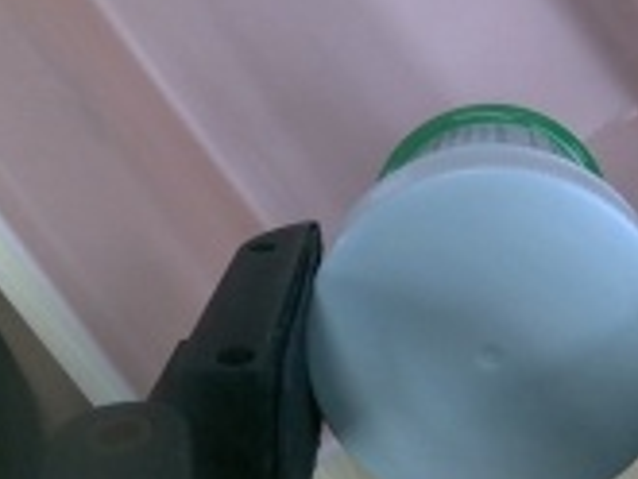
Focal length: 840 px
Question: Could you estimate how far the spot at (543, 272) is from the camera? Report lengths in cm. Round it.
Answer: It's 8 cm away.

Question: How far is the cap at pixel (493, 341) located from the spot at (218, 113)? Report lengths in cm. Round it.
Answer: Roughly 23 cm in a straight line.

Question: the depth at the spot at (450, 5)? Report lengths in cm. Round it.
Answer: Looks like 28 cm.

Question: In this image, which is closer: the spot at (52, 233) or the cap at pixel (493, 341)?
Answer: The cap at pixel (493, 341) is in front.

